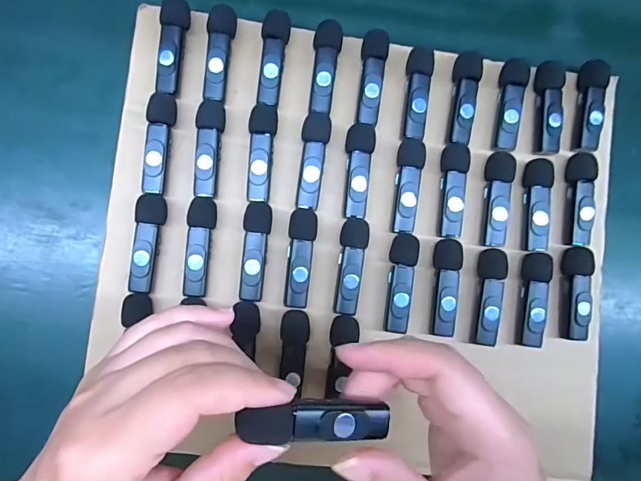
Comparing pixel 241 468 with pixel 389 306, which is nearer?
pixel 241 468

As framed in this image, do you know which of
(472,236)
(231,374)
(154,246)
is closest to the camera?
(231,374)

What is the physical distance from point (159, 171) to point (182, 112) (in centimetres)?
4.6

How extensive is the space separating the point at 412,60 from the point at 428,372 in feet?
0.730

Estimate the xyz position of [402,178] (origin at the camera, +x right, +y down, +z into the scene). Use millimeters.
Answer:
(55, -42, 303)

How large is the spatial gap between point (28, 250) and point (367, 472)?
0.826ft

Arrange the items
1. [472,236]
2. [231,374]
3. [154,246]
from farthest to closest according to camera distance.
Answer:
[472,236]
[154,246]
[231,374]

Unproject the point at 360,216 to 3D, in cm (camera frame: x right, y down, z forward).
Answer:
(2.7, -1.6, 30.0)

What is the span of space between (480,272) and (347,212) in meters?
0.102

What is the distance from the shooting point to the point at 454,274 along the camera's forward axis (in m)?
0.302

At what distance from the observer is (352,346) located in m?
0.192

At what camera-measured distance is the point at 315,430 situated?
6.76 inches

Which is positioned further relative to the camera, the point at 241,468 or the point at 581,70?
the point at 581,70

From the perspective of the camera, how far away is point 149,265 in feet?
0.890

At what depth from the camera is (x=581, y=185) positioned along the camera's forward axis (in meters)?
0.322

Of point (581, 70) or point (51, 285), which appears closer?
point (51, 285)

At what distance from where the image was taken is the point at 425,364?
18.3 cm

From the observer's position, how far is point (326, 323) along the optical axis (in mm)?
298

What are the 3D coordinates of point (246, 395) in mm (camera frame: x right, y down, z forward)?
(-28, 58, 160)

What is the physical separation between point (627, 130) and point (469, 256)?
0.513 ft

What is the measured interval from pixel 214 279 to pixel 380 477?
0.545 ft

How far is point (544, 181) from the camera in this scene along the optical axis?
1.048ft

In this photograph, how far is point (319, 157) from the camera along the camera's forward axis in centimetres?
29.4
